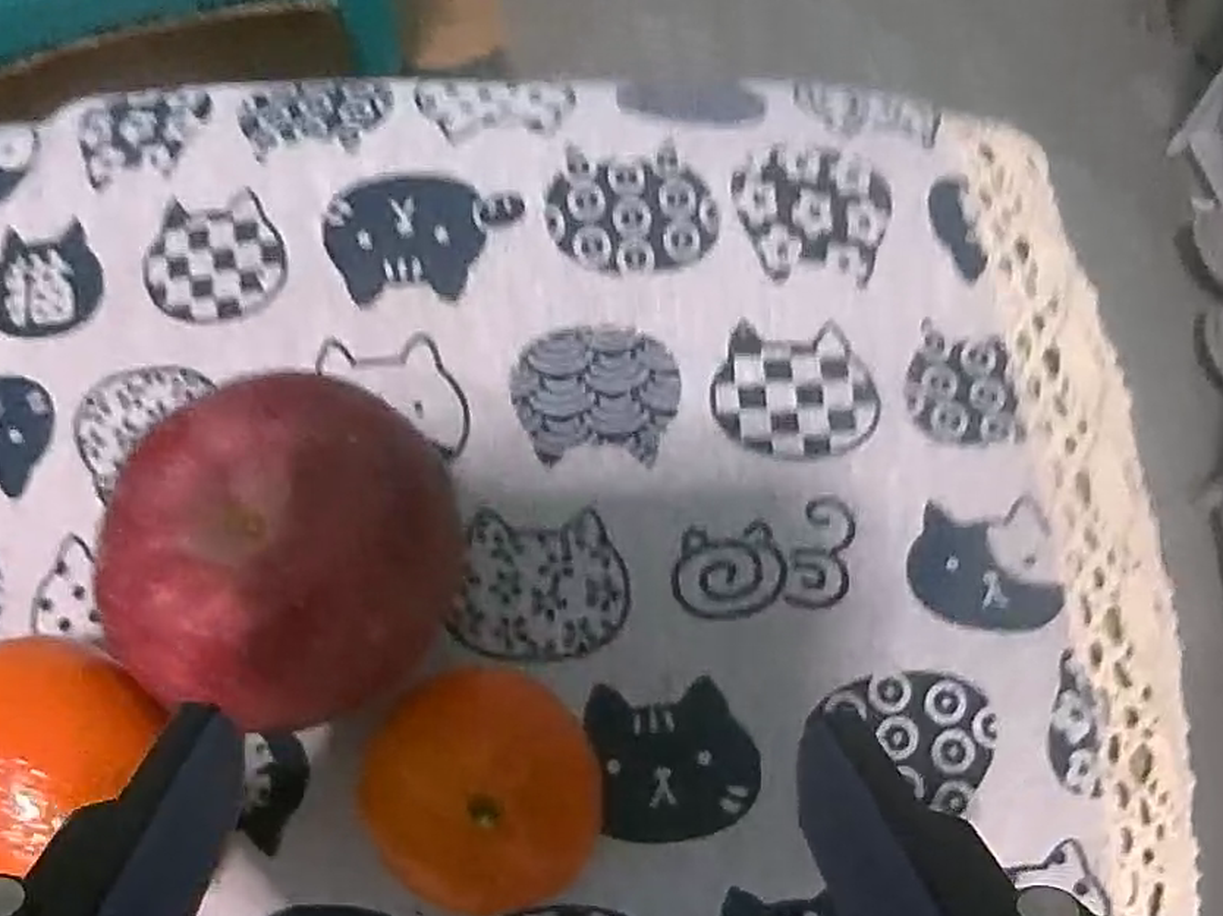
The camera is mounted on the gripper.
In a mirrored copy of this image, which would be further left, the red apple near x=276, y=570 or the small orange near x=480, y=776?
a. the small orange
b. the red apple
Answer: a
In a frame centered on the red apple with image x pointing right, is the x coordinate of the small orange near x=480, y=776 negative or positive?
a. negative
b. positive
Answer: b
